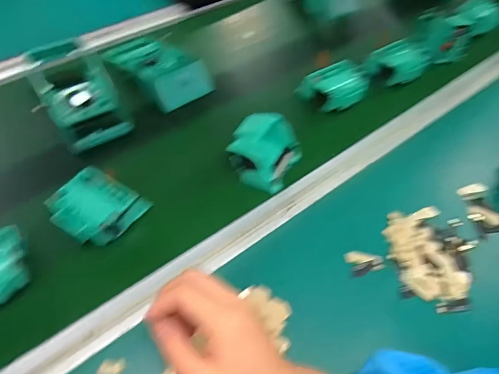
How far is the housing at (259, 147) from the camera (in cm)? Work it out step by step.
Endpoints: (283, 115), (243, 183)
True size ≈ 9.8 cm
Size in the image = √((283 - 243)² + (183 - 115)²) = 79 px
Focal length ≈ 410 px
Depth = focal length × true size / size in the image = 410 × 9.8 / 79 = 50.9 cm
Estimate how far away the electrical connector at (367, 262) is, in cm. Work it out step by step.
Endpoints: (343, 259), (384, 259)
True size ≈ 4.5 cm
Size in the image = 384 - 343 = 41 px
Depth = focal length × true size / size in the image = 410 × 4.5 / 41 = 45.0 cm
